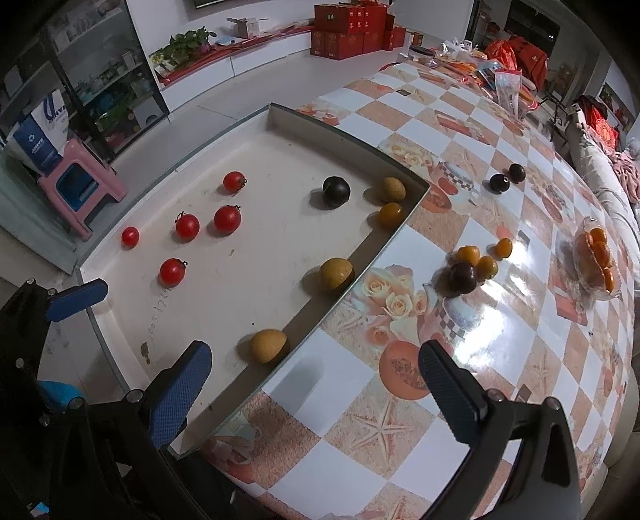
Please determine how far apart the surface at (x=315, y=308) and the surface at (x=285, y=354) are. ~1.7 inches
Measured from the camera, is the surface at (x=320, y=366) farther than the surface at (x=518, y=209)? no
What's the depth of the surface at (x=283, y=162) in this frame? ~9.5 inches
